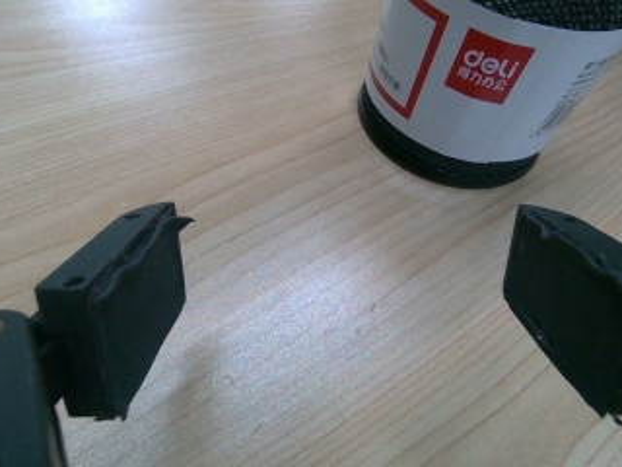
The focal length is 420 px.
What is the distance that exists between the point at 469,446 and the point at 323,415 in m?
0.042

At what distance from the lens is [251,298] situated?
0.136 meters

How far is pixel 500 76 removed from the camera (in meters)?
0.130

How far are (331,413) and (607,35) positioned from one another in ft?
0.440

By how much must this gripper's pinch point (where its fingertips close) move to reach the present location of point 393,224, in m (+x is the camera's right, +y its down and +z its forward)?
(0.019, -0.005, 0.045)

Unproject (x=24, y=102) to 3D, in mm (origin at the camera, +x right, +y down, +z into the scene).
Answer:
(-116, -53, 172)

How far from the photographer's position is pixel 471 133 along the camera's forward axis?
0.148 metres

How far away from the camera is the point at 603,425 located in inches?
4.85

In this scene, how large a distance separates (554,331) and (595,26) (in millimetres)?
90

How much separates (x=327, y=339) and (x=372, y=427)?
0.028 meters

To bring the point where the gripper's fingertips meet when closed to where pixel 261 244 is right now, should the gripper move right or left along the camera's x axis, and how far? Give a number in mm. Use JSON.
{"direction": "left", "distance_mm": 29}

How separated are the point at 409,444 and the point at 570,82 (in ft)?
0.395

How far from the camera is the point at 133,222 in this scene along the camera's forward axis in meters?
0.087

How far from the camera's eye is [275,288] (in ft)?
0.453

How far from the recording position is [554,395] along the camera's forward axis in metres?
0.127

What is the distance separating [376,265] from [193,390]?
0.070 metres

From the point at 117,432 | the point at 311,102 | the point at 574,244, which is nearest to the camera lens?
the point at 574,244

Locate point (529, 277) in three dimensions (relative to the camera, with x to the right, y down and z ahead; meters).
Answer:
(0.049, 0.010, 0.093)

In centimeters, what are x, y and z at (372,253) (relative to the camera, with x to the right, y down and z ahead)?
(2.2, 0.7, 14.9)

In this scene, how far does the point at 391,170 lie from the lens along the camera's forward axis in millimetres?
171

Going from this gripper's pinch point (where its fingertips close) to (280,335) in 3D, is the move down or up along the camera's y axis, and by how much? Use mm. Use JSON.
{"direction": "down", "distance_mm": 29}

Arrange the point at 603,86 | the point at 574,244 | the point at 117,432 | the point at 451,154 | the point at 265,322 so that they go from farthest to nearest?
the point at 603,86 → the point at 451,154 → the point at 265,322 → the point at 117,432 → the point at 574,244

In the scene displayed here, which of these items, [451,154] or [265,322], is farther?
[451,154]

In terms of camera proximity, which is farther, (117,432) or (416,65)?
(416,65)

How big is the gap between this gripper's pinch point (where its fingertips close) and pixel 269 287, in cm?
4.0

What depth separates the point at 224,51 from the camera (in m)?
0.202

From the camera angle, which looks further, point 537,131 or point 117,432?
point 537,131
